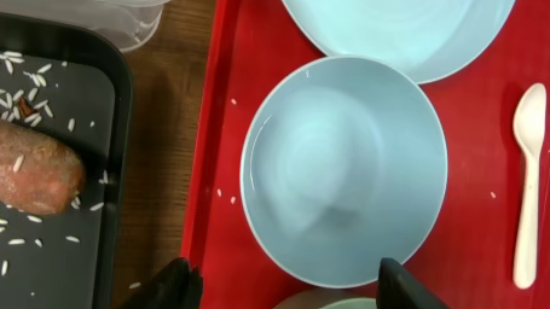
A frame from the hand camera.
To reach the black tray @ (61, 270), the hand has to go left.
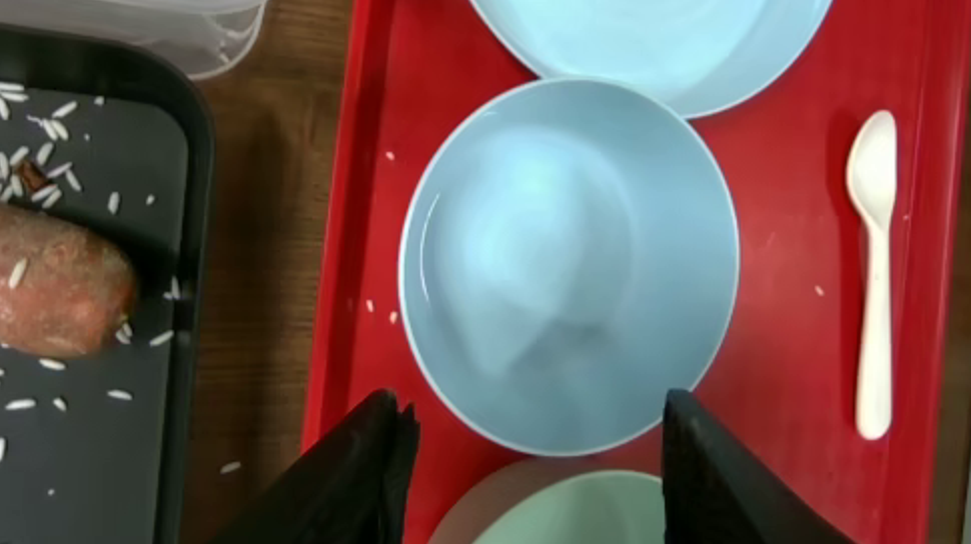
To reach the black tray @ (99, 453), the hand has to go left.
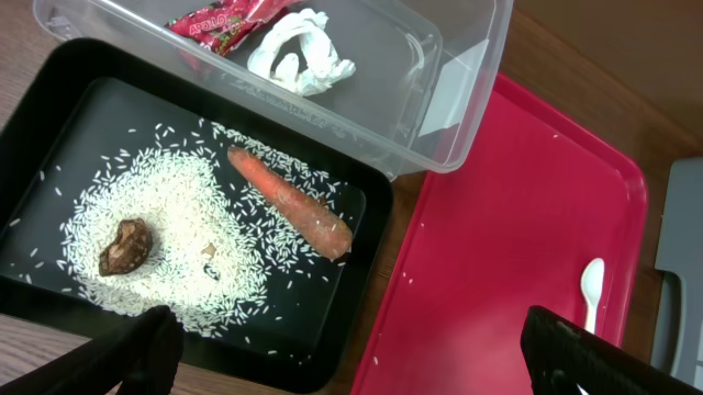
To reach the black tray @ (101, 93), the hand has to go left.
